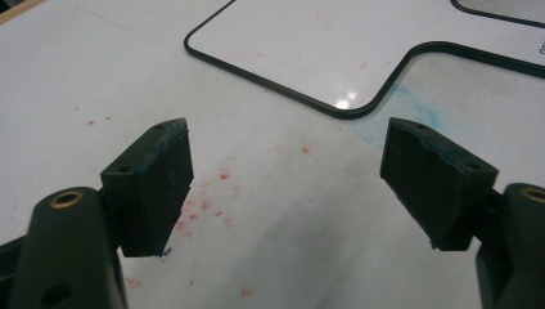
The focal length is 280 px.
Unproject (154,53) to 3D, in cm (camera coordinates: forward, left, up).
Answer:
(22.5, 9.6, 8.2)

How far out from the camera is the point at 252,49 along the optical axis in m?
0.203

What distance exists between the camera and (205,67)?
204mm

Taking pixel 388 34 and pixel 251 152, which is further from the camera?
pixel 388 34

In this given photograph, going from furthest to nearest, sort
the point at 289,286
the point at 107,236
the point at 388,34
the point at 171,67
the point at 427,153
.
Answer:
the point at 171,67
the point at 388,34
the point at 289,286
the point at 427,153
the point at 107,236

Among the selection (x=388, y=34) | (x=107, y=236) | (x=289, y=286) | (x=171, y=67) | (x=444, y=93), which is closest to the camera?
(x=107, y=236)

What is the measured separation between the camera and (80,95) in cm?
20.8

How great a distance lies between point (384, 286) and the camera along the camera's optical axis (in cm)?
11.0

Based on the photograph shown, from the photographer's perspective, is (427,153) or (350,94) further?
(350,94)

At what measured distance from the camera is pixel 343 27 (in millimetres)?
200

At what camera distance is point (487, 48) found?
0.168 meters

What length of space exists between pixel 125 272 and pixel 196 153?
0.068 m

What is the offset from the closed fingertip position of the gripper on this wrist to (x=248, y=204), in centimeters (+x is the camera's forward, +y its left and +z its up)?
(3.1, 1.7, -2.9)

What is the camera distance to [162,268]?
0.417ft

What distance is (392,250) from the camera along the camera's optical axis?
0.117 metres

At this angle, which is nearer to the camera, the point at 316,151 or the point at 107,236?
the point at 107,236

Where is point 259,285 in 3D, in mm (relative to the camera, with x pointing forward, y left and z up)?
(117, 6, -55)

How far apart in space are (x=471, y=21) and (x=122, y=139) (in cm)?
24.0

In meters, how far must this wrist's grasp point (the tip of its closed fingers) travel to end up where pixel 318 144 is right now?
0.049

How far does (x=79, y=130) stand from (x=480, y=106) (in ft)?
0.809

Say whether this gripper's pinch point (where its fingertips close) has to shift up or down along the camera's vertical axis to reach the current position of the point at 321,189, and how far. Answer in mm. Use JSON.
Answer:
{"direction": "down", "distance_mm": 22}

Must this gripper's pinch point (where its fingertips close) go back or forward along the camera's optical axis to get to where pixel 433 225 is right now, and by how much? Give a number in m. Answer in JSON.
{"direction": "back", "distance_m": 0.025}

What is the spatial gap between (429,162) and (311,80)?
10.8cm

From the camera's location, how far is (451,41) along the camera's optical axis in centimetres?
17.6

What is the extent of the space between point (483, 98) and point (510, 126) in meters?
0.021

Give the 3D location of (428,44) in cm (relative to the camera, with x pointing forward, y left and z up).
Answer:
(17.7, -10.0, 7.0)

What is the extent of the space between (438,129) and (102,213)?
0.505 ft
